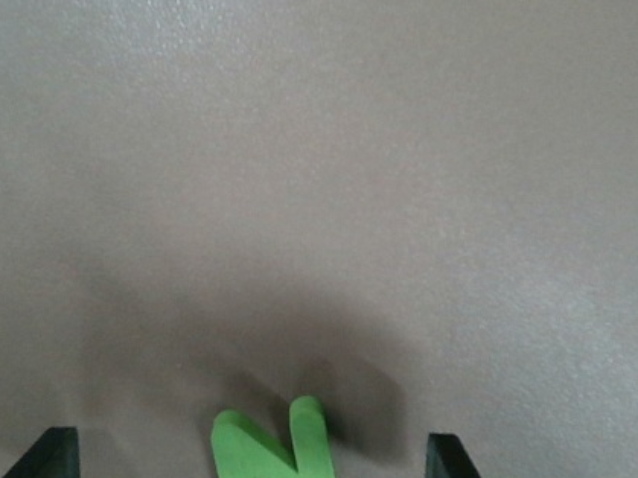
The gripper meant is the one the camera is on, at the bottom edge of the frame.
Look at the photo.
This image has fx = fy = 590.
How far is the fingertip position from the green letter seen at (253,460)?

13 millimeters

